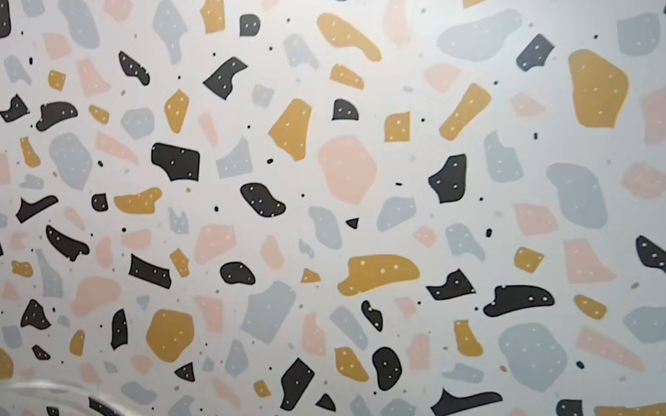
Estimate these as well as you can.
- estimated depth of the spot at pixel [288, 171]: 499 millimetres
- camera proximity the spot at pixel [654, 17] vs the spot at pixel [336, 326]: the spot at pixel [654, 17]
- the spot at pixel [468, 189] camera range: 491 millimetres
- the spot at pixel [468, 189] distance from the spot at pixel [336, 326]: 178 millimetres
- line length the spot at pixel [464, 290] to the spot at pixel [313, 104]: 216 millimetres
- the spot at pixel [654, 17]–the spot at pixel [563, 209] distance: 153 millimetres
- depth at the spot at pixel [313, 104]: 486 millimetres
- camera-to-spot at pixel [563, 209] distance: 488 millimetres
